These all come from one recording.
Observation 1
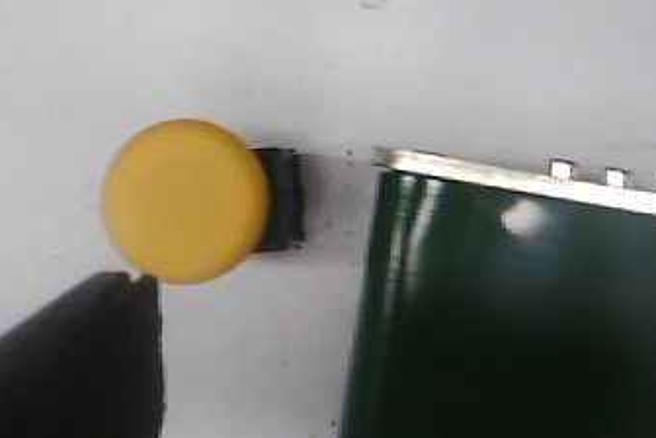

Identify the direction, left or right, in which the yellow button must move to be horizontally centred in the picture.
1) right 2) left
1
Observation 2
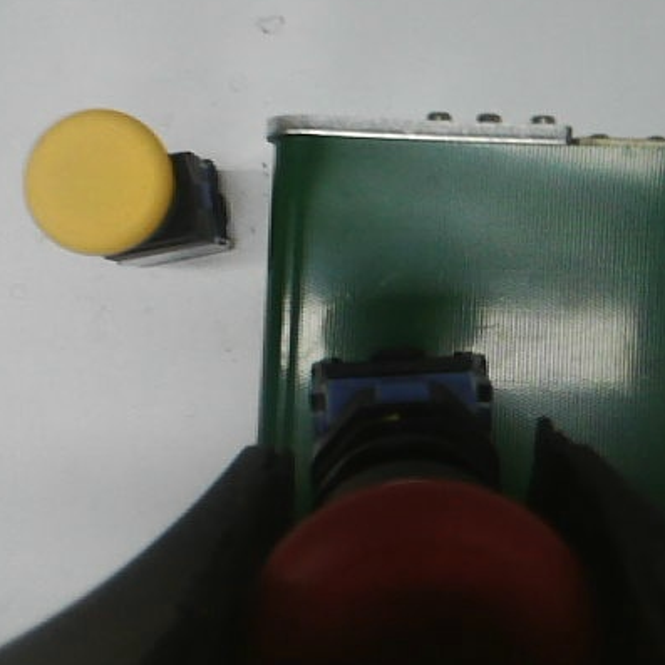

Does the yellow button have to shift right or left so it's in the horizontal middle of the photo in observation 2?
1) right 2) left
1
